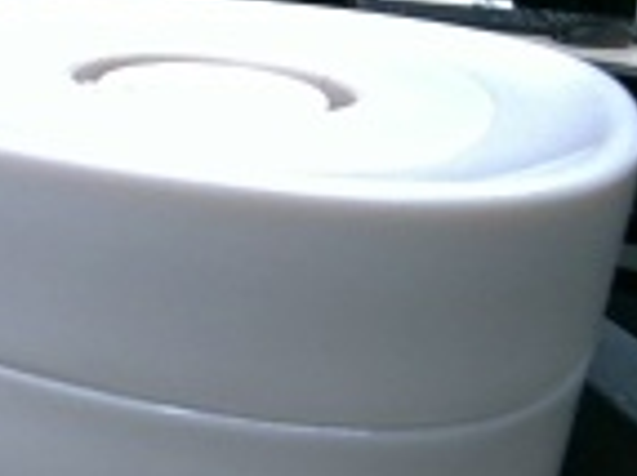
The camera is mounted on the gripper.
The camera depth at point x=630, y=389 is eight centimetres.
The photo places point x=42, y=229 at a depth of five centimetres.
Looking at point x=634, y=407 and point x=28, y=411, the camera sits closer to point x=28, y=411.
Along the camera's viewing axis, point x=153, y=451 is six centimetres out.
